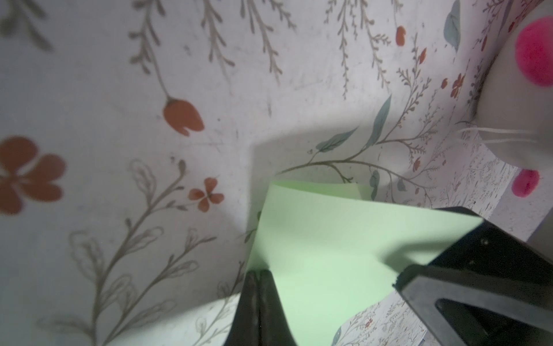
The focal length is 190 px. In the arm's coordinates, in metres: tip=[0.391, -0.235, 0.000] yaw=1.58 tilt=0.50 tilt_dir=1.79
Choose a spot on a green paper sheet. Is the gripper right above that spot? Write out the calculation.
Green paper sheet: pixel (312, 244)
Where the gripper would land: (254, 276)
Offset right in the image ≈ 0.029 m
Offset up in the image ≈ 0.013 m
Image right, in the arm's axes = (cos(yaw), sin(yaw)) = (cos(1.58), sin(1.58)) = (-0.009, 1.000)
Image up, in the arm's axes = (-sin(yaw), cos(yaw)) = (-1.000, -0.009)
Move = offset right * image right + offset up * image up = 0.029 * (-0.009, 1.000) + 0.013 * (-1.000, -0.009) = (-0.013, 0.029) m
Target = tip + move = (0.391, -0.235) + (-0.013, 0.029) = (0.378, -0.206) m
Length of the move = sqrt((-0.013)^2 + 0.029^2) = 0.032 m
Lined up (within 0.02 m)? 0.032 >= 0.02, so no
